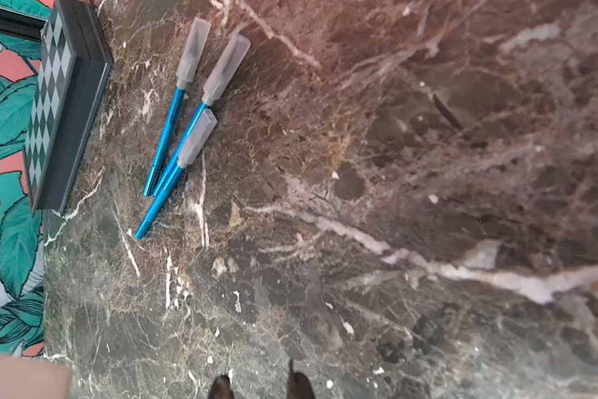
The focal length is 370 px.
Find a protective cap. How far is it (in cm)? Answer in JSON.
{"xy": [239, 43], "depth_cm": 22.2}
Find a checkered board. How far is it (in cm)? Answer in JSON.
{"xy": [77, 57], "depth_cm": 37.7}
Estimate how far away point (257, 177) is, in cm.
21.7
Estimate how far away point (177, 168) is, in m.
0.274
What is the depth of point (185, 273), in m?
0.276
